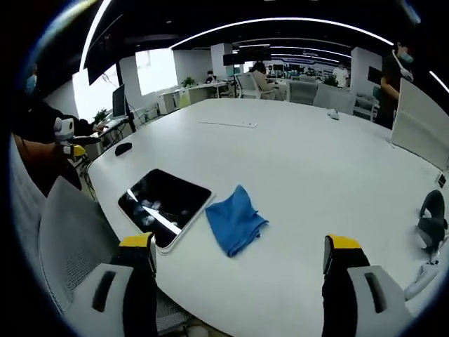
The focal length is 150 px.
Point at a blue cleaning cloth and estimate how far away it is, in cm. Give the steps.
Pixel: (236, 222)
Opposite edges: (214, 236), (253, 208)
Span in pixels = √((253 - 214)² + (236 - 208)²) = 48 px
Real span ≈ 8.0 cm
Depth = focal length · real span / span in pixels = 150 · 8.0 / 48 = 25.0 cm
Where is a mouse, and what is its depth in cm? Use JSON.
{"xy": [125, 147], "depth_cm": 56.8}
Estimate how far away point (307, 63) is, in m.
3.999
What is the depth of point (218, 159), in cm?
41.8
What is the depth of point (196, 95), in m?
3.658
